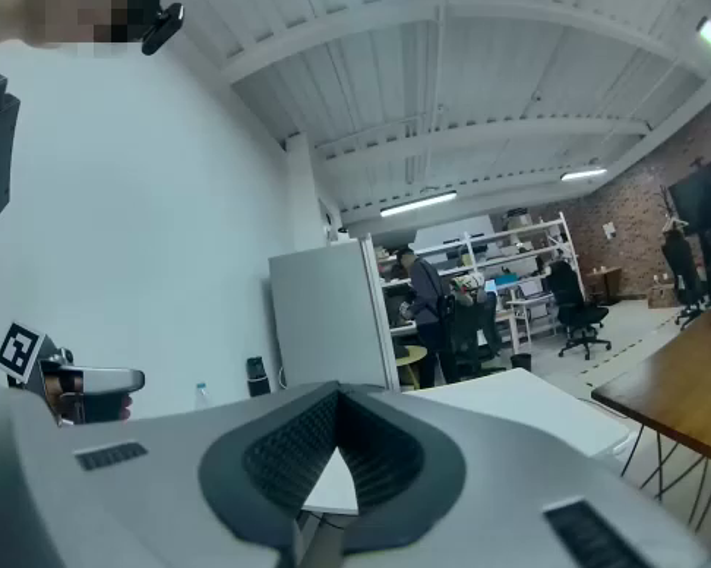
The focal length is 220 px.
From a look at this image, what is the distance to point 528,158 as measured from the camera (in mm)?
2809

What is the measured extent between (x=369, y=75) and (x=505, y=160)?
266.9 centimetres

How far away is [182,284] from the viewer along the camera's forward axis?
68.0 cm

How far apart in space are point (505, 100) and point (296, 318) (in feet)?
9.685

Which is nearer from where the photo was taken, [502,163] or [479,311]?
[479,311]

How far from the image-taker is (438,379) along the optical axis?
2.845 meters

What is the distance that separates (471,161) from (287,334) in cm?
346.3

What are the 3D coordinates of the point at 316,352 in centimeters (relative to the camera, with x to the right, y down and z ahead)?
(-19.0, 34.1, 106.4)

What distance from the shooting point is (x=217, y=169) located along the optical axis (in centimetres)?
95.8

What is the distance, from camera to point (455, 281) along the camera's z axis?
217.2 cm

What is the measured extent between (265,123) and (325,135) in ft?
2.119

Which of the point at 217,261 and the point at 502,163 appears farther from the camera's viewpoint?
the point at 502,163

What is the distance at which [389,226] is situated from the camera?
4075 mm

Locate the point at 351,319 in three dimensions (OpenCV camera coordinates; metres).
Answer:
(-0.017, 0.176, 1.073)

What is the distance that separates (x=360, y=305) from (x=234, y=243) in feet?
2.357

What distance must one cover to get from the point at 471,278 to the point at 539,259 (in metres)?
2.596

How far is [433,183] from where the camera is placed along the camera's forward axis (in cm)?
341.6

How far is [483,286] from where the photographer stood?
2081mm

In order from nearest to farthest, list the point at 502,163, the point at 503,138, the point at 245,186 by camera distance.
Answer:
the point at 245,186, the point at 503,138, the point at 502,163

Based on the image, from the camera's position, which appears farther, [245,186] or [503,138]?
[503,138]

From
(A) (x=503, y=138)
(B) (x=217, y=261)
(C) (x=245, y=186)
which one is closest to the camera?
(B) (x=217, y=261)

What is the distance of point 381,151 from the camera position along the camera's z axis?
2362mm

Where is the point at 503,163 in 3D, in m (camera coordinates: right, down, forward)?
(2.420, -1.904, 2.935)
